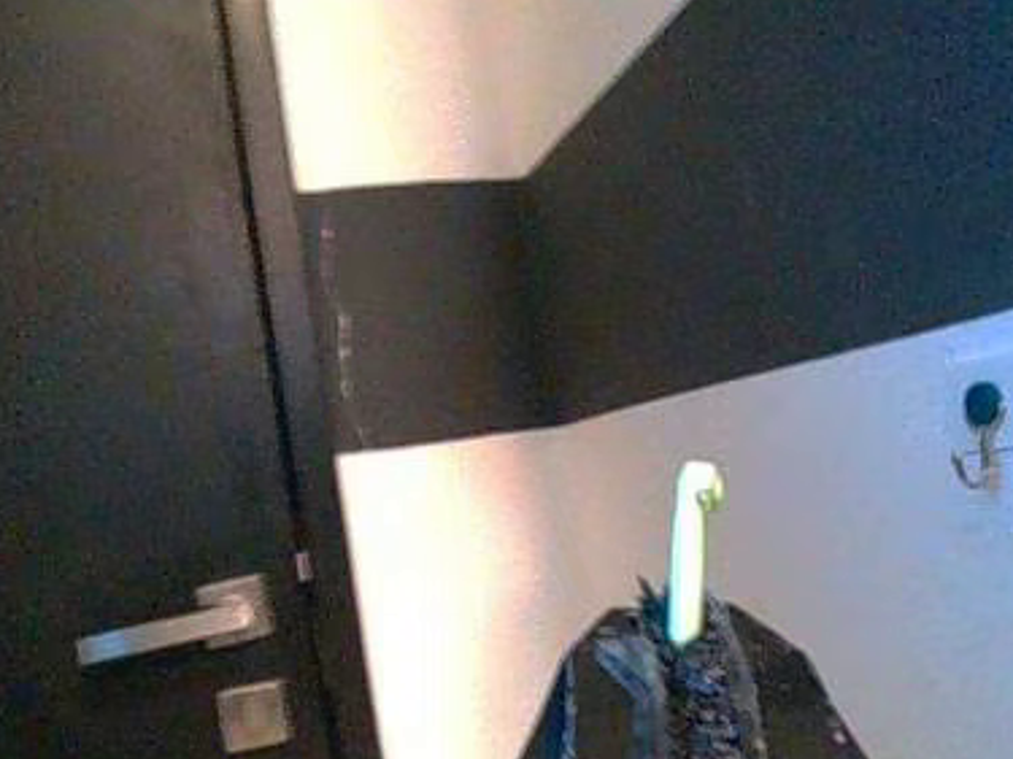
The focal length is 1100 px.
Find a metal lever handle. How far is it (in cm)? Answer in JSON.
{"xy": [236, 611], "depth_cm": 97.3}
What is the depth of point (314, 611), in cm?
99.1
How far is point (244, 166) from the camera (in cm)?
98.8
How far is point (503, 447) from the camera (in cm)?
103.1
